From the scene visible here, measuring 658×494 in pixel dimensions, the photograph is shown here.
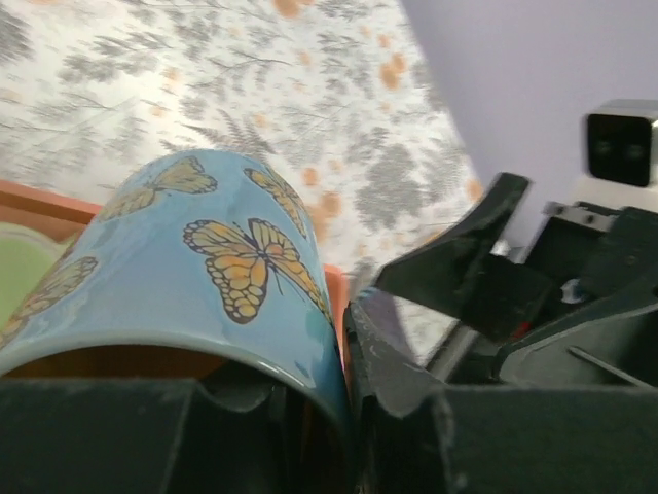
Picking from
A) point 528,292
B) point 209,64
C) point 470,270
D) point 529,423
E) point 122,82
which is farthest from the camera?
point 209,64

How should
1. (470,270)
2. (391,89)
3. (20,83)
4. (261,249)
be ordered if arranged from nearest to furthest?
(261,249) < (470,270) < (20,83) < (391,89)

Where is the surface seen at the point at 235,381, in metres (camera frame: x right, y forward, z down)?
(-0.016, 0.078, 0.024)

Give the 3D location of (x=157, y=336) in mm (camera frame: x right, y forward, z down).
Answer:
(-29, 75, 15)

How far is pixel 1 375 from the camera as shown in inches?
3.20

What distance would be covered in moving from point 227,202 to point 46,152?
276 mm

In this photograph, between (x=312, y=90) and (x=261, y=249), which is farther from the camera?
(x=312, y=90)

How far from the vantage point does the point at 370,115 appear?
1.927 ft

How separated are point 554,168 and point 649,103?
49.8 centimetres

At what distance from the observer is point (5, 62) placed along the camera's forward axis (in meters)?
0.32

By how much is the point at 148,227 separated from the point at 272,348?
0.151 feet

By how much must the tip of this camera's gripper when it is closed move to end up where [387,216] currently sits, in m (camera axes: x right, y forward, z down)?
(0.077, 0.424, -0.060)

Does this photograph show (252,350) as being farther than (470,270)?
No

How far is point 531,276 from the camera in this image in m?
0.26

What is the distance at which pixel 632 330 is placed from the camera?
0.19m

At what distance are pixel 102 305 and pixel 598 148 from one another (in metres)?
0.27

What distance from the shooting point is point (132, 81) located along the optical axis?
38.0cm

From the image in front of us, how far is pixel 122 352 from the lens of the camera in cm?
13.4

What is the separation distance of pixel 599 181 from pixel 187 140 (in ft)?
1.08

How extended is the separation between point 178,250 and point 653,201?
0.25m

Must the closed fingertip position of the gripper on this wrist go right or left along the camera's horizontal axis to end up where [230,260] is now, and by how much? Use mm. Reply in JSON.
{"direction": "left", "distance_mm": 20}

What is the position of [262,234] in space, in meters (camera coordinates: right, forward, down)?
(-0.017, 0.115, -0.003)

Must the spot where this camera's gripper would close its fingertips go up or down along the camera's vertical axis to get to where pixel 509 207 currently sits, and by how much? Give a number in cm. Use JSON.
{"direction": "up", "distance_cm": 4.5}

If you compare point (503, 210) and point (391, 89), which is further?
point (391, 89)

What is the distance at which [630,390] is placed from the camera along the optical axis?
0.112ft

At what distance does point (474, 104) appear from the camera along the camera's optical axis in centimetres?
72.1

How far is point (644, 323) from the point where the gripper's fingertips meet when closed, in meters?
0.15
